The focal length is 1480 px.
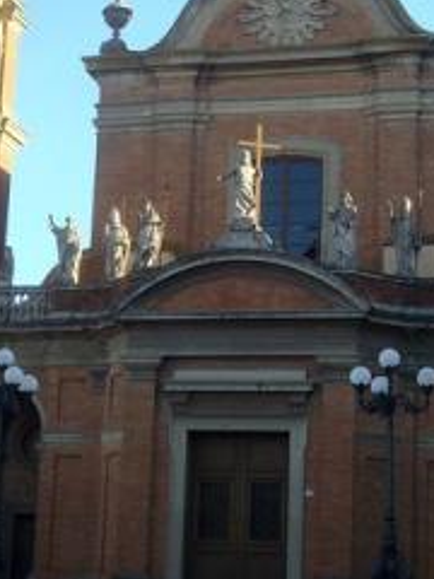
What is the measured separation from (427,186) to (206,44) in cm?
613

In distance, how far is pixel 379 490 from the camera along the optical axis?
28218 millimetres

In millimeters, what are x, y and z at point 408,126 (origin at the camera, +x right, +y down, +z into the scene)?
(4115, -3492, 31687)

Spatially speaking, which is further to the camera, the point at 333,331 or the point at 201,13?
the point at 201,13

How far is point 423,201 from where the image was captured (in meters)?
31.4

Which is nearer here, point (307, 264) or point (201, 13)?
point (307, 264)

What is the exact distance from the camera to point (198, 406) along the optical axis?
1140 inches

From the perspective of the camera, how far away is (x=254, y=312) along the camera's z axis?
28276 mm

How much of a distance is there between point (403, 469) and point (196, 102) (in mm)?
9732

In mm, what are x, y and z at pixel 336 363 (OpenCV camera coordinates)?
(2244, 1377, 28016)

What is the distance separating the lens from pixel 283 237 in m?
32.7

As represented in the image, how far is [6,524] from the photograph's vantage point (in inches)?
1323

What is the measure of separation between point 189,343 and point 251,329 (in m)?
1.29

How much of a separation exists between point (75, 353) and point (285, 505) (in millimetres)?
5747

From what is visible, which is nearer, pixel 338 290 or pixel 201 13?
pixel 338 290

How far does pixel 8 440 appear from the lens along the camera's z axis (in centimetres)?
3380

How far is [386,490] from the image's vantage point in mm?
26341

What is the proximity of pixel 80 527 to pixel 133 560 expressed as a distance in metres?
2.38

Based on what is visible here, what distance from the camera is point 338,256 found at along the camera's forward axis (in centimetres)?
2923

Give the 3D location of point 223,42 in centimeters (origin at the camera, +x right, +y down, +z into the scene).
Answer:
(14, -560, 3339)

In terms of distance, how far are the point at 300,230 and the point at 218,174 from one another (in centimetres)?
221
